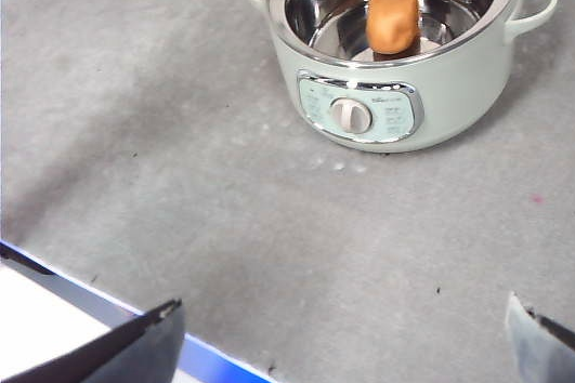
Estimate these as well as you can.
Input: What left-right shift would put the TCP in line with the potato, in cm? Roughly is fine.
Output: 4 cm right
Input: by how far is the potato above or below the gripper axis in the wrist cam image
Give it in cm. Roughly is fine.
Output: 9 cm up
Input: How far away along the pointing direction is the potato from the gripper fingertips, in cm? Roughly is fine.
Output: 41 cm
